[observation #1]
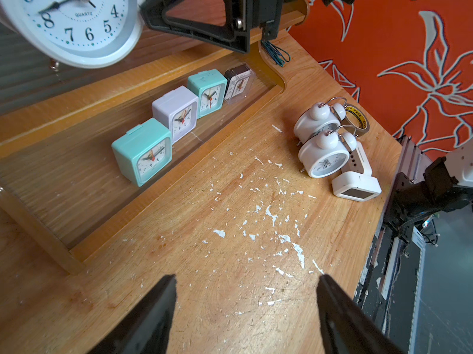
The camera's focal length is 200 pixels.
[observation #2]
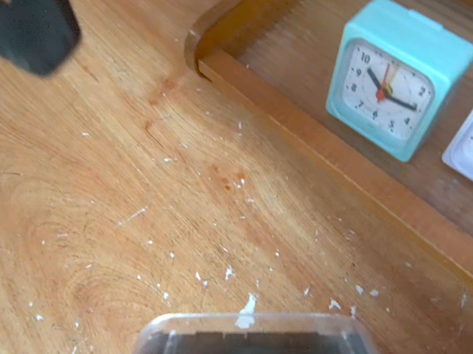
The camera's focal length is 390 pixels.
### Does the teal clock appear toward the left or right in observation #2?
right

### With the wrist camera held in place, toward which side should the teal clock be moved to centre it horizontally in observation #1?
right

